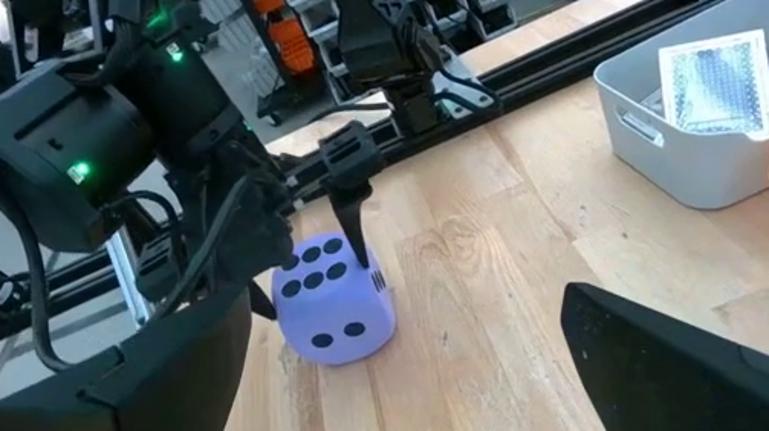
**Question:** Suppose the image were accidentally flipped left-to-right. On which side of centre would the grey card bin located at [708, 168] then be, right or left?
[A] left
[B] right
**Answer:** A

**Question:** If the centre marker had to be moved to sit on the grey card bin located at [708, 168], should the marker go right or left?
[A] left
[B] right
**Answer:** B

